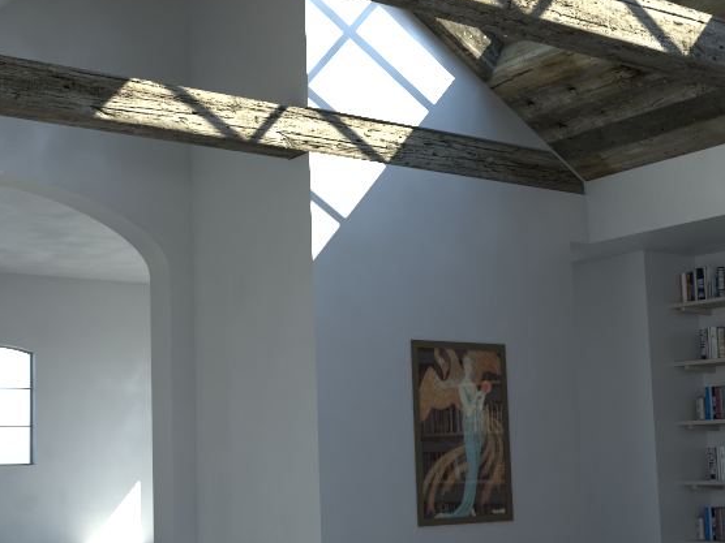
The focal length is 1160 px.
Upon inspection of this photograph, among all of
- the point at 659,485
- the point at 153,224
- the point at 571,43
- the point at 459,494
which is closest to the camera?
the point at 571,43

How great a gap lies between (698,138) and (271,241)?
2555mm

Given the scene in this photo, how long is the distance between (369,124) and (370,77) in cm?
27

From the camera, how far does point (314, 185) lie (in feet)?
20.8

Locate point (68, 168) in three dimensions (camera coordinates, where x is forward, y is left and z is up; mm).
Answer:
(6799, 1749, 617)

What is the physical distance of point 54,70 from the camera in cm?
546

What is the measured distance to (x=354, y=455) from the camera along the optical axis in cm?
622

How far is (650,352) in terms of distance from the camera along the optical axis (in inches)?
310

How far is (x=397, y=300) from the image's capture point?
21.6 feet

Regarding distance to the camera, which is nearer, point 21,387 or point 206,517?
point 206,517

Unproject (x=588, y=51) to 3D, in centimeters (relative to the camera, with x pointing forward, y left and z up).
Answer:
(502, -94, 92)

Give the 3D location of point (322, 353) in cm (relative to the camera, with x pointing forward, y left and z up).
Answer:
(619, 21, -44)

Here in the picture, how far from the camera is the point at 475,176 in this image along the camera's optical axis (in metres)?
7.13

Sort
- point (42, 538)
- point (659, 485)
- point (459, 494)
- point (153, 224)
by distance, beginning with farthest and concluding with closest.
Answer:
point (42, 538), point (659, 485), point (153, 224), point (459, 494)

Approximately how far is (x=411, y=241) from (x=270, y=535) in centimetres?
185

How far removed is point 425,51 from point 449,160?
66 cm

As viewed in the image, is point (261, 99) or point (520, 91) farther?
point (520, 91)

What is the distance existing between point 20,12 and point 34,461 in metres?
6.23

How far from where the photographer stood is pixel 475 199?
7.07m

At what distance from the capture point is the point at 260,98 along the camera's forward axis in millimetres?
6766

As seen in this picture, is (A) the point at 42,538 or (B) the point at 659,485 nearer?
(B) the point at 659,485

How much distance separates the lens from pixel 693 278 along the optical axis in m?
8.10

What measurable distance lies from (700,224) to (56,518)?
24.6 feet
